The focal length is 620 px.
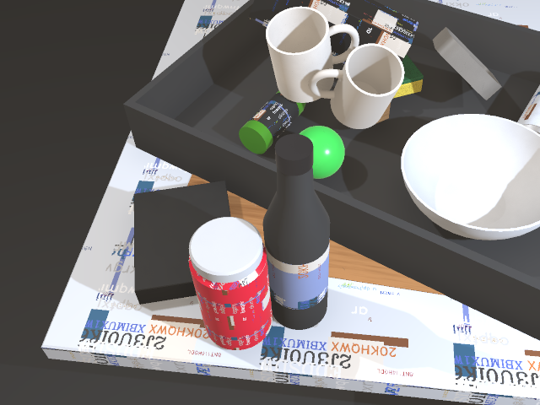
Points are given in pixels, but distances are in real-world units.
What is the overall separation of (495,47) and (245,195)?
42.2 centimetres

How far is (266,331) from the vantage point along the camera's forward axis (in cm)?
61.9

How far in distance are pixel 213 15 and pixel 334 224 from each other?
0.511 metres

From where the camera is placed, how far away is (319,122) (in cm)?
83.7

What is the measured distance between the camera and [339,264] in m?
0.684

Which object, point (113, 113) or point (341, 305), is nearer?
point (341, 305)

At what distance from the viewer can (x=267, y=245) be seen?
1.822 feet

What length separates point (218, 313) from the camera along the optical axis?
0.567 meters

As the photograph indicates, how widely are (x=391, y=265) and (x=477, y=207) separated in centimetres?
13.5

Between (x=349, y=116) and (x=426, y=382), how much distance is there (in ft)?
1.098

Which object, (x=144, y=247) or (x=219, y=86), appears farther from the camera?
(x=219, y=86)

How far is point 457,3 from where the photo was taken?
1.015 meters

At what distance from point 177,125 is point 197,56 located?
152 millimetres

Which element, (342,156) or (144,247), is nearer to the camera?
(144,247)

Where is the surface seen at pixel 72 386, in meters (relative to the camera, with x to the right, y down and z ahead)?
(-0.467, 0.435, 1.462)

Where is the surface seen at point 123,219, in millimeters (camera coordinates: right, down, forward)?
(-177, 21, 745)

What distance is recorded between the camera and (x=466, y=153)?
75.8 cm

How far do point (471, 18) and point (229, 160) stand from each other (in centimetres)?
41.3

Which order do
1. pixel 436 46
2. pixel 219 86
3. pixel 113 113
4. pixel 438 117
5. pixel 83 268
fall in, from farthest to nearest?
pixel 113 113 → pixel 219 86 → pixel 438 117 → pixel 436 46 → pixel 83 268

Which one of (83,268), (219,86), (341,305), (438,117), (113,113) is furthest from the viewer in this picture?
(113,113)

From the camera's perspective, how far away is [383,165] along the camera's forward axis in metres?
0.778

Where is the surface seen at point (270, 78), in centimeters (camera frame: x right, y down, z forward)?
(0.1, -18.1, 90.5)

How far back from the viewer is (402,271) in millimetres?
667
